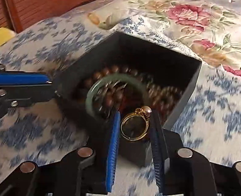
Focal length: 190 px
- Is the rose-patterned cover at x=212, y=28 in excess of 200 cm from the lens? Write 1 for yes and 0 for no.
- 0
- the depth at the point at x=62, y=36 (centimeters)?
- 36.8 cm
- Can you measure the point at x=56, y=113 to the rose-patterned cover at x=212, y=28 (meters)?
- 0.934 m
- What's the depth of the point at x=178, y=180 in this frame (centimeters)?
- 7.2 cm
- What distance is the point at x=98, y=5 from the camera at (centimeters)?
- 98.2 cm
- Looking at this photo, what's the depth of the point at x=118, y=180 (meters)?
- 0.181 m
